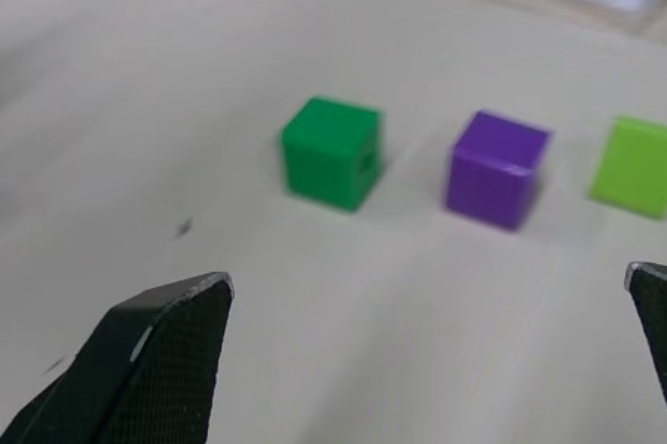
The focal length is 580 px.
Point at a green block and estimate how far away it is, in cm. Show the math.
Pixel: (330, 144)
Endpoints: (319, 199), (343, 102)
Size in pixels = √((343 − 319)² + (199 − 102)²) = 100 px
Actual size ≈ 3.9 cm
Depth = focal length × actual size ÷ size in pixels = 580 × 3.9 ÷ 100 = 22.6 cm
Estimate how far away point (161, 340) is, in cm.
7.1
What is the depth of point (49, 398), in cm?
6.2
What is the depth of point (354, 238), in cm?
22.4
